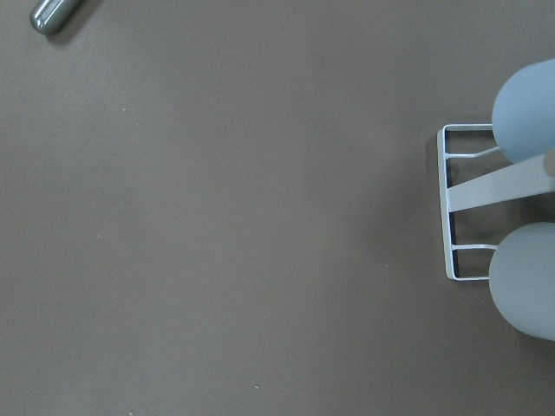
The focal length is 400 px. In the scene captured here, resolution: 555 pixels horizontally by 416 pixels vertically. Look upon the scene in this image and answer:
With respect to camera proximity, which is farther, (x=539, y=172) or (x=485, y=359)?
(x=485, y=359)

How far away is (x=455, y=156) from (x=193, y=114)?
23.5 centimetres

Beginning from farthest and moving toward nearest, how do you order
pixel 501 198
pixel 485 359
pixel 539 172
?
1. pixel 485 359
2. pixel 501 198
3. pixel 539 172

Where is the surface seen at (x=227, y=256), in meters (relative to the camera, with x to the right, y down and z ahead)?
(-0.044, 0.041, 0.355)

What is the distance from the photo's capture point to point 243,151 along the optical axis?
0.363m

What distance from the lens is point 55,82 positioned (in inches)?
14.82

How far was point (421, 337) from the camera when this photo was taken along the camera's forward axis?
343mm

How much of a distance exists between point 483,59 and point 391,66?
83mm

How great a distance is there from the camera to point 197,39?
37.4cm

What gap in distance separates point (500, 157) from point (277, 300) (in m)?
0.233

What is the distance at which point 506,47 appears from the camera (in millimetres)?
363

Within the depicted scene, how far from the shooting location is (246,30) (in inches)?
14.68

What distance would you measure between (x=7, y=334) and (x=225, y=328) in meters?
0.195

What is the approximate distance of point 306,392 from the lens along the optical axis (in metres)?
0.342

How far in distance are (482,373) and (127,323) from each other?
1.003ft

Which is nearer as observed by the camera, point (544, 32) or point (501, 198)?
point (501, 198)

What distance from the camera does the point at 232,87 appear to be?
1.210 ft

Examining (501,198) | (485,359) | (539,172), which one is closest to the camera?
(539,172)

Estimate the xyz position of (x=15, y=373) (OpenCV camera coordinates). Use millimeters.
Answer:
(-232, 144, 353)

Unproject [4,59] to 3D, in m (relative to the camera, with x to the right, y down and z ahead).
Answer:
(-0.259, -0.144, 0.380)

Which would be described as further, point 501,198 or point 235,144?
point 235,144

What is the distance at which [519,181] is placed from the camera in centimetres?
22.8

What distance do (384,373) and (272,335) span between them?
0.327 ft
